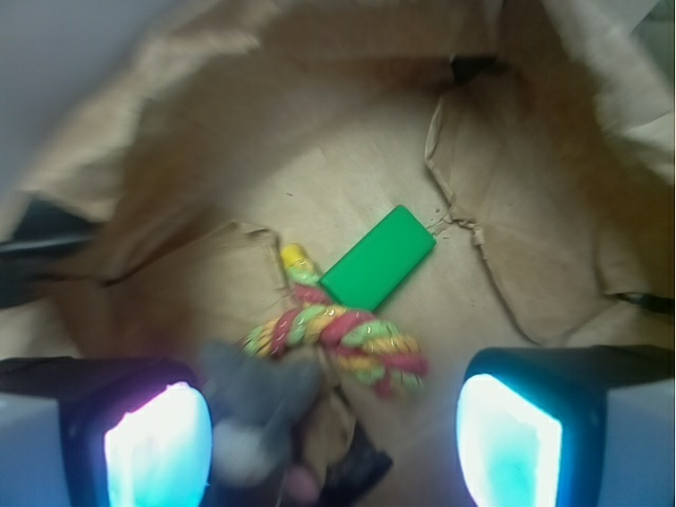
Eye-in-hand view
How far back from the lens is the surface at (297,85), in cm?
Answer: 17.9 centimeters
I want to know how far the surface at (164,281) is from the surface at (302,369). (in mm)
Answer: 100 millimeters
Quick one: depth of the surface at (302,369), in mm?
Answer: 146 millimeters
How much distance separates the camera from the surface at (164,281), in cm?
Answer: 19.5 centimeters
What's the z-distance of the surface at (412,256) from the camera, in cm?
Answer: 17.9 centimeters
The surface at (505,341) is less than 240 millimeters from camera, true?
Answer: Yes
